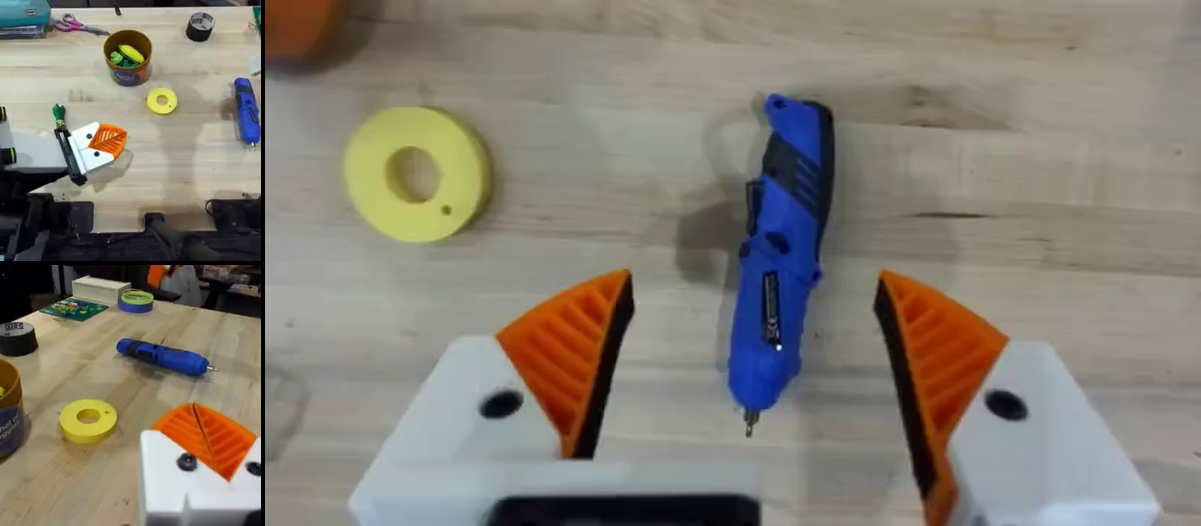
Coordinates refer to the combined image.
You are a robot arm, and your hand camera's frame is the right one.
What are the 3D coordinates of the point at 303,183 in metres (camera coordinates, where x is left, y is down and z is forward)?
(0.297, -0.049, 0.364)

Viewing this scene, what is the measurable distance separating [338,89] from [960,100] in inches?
16.27

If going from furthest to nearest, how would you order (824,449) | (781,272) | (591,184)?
(824,449) → (591,184) → (781,272)

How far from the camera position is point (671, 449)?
401mm

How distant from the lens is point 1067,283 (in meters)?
0.38

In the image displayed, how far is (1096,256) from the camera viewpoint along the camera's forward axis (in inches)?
14.82

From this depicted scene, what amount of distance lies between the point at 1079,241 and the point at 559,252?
0.36 m

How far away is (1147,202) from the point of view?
37.0 cm

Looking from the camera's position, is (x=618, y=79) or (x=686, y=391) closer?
(x=618, y=79)

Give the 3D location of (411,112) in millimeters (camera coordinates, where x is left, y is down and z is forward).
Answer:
(209, -91, 342)

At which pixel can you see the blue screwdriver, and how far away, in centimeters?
(781, 264), 33.4 centimeters

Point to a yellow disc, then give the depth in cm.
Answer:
[415, 171], 36.1 cm

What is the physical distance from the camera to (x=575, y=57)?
352mm

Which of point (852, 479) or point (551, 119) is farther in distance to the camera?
point (852, 479)

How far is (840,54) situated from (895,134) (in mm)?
65

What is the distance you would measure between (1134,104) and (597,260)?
38.0 centimetres

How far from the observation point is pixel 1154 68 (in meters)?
0.35

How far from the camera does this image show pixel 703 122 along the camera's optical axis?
35.9 cm

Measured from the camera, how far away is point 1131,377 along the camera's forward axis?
393 mm
